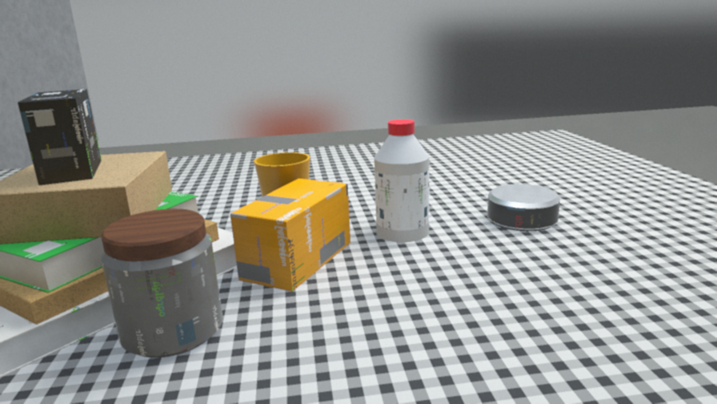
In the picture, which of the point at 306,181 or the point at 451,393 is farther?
the point at 306,181

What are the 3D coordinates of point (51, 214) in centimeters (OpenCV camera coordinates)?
(-25.6, 1.0, 42.9)

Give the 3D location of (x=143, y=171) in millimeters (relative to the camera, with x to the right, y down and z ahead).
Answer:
(-198, -28, 475)

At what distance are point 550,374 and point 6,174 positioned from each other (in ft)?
3.356

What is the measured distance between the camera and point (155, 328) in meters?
0.386

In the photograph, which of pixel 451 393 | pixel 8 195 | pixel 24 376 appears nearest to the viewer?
pixel 451 393

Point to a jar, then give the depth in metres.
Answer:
(162, 281), 0.377 metres

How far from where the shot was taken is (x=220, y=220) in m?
0.686

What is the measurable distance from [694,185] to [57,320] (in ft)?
2.653

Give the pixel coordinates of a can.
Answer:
(523, 207)

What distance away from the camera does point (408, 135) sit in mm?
572

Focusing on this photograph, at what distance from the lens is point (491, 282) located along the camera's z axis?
19.46 inches

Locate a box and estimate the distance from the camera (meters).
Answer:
(82, 199), 0.427 meters

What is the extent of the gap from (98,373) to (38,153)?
189mm

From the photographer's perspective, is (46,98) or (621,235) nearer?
(46,98)

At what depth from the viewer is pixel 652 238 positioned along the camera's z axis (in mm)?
576

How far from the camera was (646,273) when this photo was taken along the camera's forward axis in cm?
49.8

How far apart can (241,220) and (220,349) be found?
5.13 inches

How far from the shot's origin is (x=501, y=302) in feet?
1.505

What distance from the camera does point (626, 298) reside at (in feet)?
1.497
